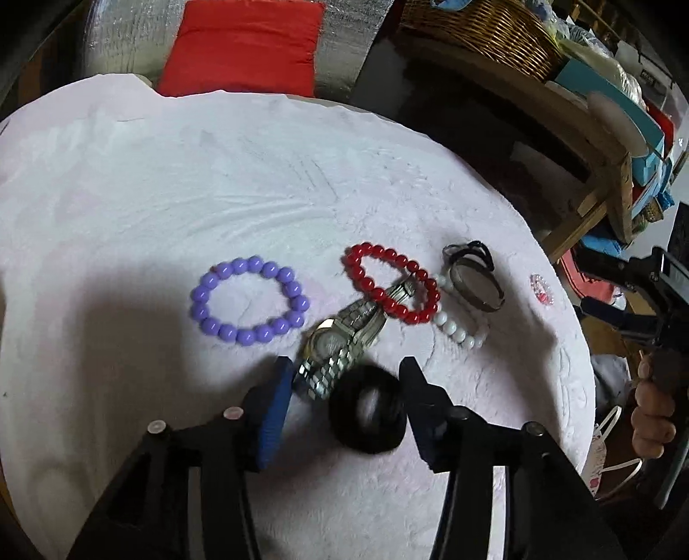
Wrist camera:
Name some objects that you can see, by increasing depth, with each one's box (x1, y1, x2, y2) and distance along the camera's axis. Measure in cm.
1. black hair tie: [329, 365, 407, 454]; 10.3 cm
2. purple bead bracelet: [190, 255, 310, 346]; 11.9 cm
3. silver wristwatch: [294, 278, 415, 400]; 13.2 cm
4. white bead bracelet: [432, 274, 489, 350]; 17.2 cm
5. red bead bracelet: [344, 242, 441, 324]; 17.2 cm
6. black bracelet: [443, 240, 494, 272]; 25.1 cm

